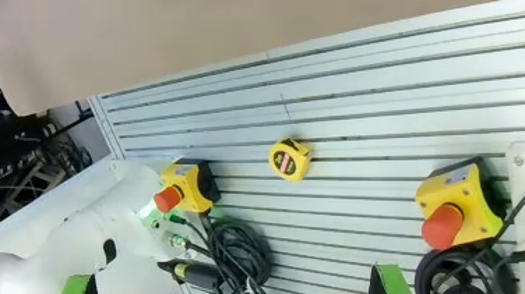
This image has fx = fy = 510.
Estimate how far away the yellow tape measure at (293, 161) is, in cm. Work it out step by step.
True size ≈ 6.0 cm
Edge pixels: (271, 150), (308, 169)
Size in pixels = √((308 − 271)² + (169 − 150)²) = 42 px
Distance = focal length × true size ÷ size in pixels = 510 × 6.0 ÷ 42 = 72.9 cm
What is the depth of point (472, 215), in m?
0.491
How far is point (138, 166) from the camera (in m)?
1.004
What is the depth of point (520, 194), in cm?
49.4
